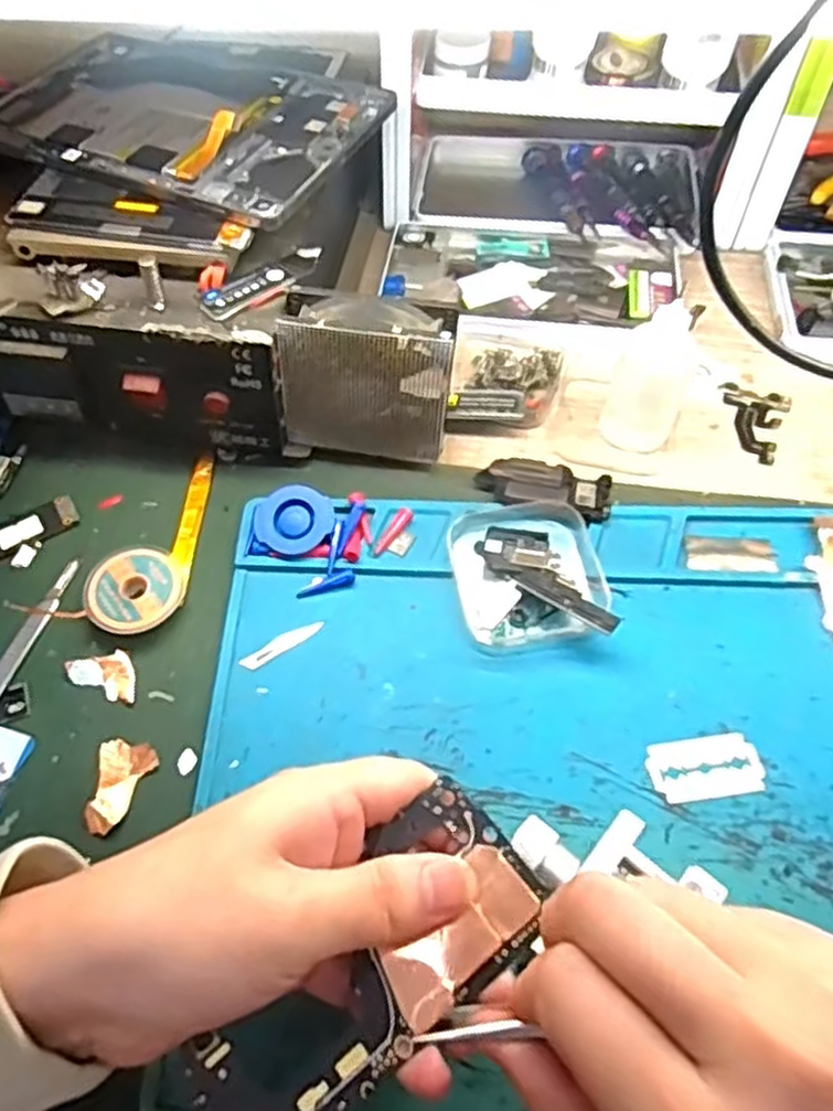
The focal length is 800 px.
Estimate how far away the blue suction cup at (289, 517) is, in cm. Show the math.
Opposite edges: (252, 521), (335, 521)
True size: about 4.0 cm
Size in the image = 335 - 252 = 83 px
Depth = focal length * true size / size in the image = 800 * 4.0 / 83 = 38.6 cm
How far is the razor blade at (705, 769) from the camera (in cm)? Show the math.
Opposite edges: (649, 778), (761, 760)
True size: about 4.4 cm
Size in the image = sqrt((761 - 649)^2 + (778 - 760)^2) = 113 px
Depth = focal length * true size / size in the image = 800 * 4.4 / 113 = 31.2 cm
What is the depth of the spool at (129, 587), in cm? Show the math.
Opposite edges: (83, 591), (186, 591)
True size: about 4.8 cm
Size in the image = 186 - 83 = 103 px
Depth = focal length * true size / size in the image = 800 * 4.8 / 103 = 37.3 cm
